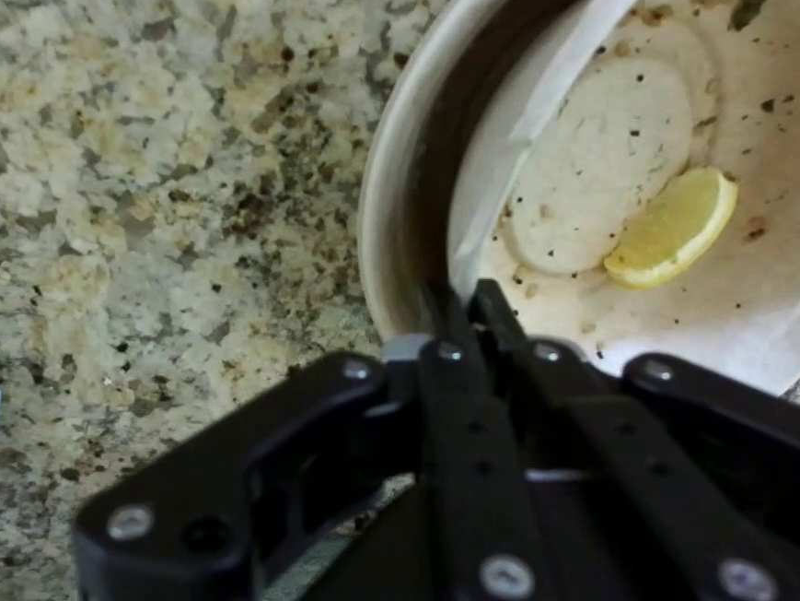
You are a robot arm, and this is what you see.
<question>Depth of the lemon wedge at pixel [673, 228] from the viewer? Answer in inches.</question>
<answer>10.3</answer>
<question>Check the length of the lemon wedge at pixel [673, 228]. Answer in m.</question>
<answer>0.055</answer>
